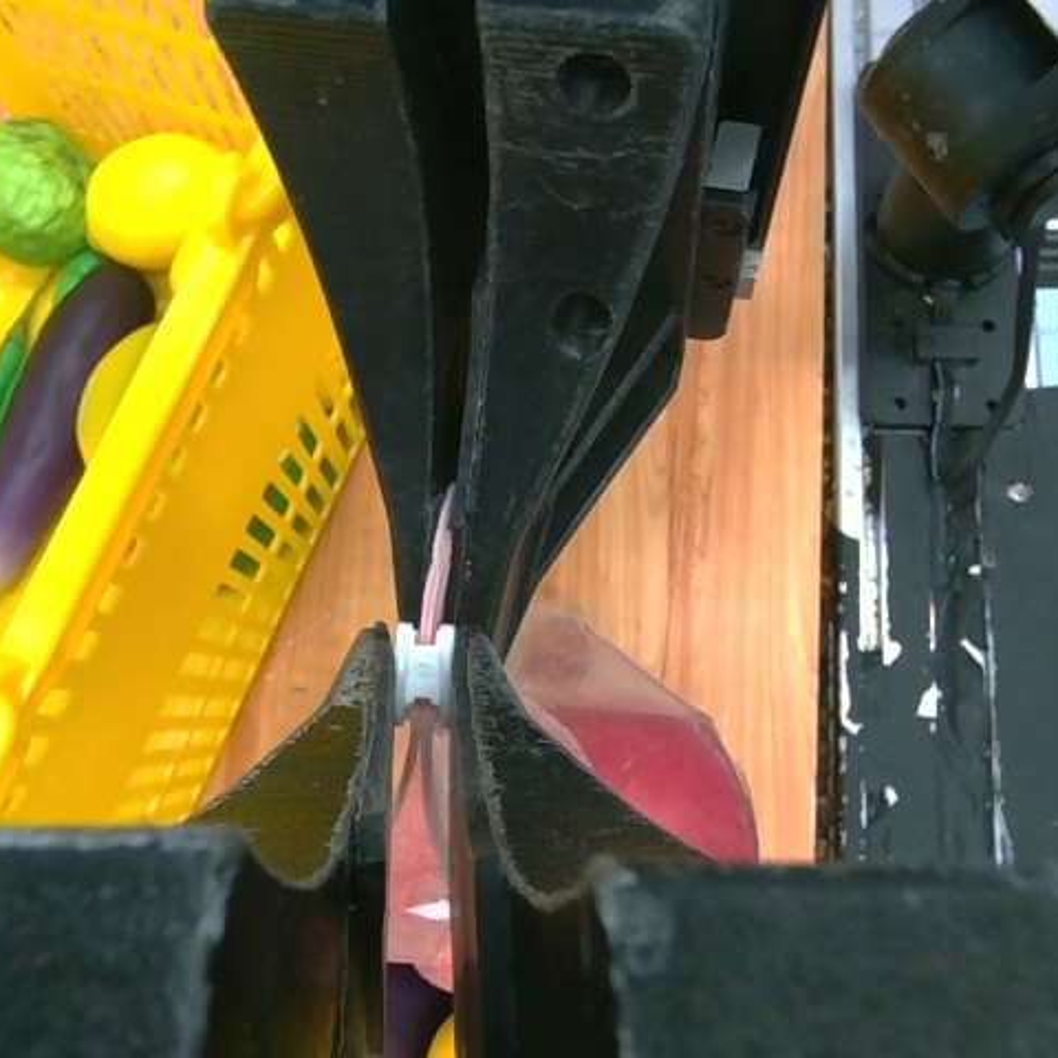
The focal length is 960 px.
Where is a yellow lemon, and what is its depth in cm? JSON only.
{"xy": [155, 197], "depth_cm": 47.3}
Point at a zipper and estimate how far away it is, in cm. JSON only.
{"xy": [437, 578], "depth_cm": 15.1}
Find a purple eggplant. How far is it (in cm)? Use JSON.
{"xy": [36, 441], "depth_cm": 47.1}
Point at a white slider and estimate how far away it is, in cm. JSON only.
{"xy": [424, 653], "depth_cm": 13.4}
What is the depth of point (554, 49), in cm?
9.3
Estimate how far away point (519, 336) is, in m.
0.123
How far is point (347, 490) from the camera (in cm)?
48.8
